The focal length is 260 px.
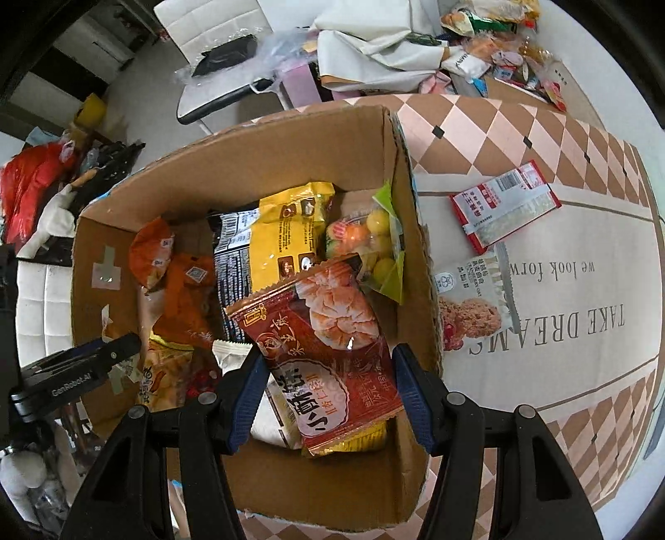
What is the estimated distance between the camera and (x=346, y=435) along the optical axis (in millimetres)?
109

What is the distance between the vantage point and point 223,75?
0.637 m

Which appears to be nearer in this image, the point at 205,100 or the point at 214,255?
the point at 214,255

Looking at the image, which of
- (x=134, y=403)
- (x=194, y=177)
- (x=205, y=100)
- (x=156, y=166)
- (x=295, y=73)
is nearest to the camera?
(x=156, y=166)

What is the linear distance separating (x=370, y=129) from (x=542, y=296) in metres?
0.215

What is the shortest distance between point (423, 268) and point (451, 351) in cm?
12.9

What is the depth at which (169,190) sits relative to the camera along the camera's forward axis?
0.180m

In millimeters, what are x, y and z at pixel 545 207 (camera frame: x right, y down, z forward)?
(218, -76, 184)

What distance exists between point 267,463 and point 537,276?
0.296 m

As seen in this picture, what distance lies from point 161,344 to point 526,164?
0.431 meters

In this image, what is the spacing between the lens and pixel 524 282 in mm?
190

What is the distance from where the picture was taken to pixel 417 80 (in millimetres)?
564

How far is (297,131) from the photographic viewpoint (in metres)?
0.135

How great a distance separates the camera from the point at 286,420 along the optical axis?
0.174 meters

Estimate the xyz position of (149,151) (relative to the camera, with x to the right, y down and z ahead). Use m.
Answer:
(-1.205, -0.873, 1.224)

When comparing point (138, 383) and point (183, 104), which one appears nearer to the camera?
point (138, 383)

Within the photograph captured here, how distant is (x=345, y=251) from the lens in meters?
0.169

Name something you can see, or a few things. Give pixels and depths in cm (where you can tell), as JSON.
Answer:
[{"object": "green candy bag", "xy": [374, 241], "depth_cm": 15.8}, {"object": "printed tablecloth", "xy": [582, 232]}, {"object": "box", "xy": [398, 165], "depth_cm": 12.0}, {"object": "red pastry packet", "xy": [328, 344], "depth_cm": 10.3}, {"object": "cloth bag", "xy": [374, 45]}]
